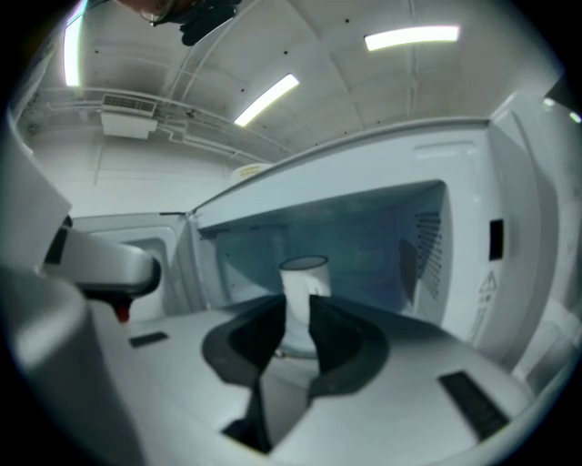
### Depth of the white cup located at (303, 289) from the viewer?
6.7in

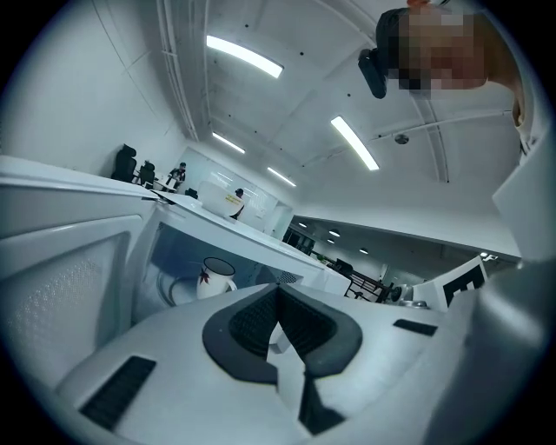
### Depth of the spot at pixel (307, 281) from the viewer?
10.6in

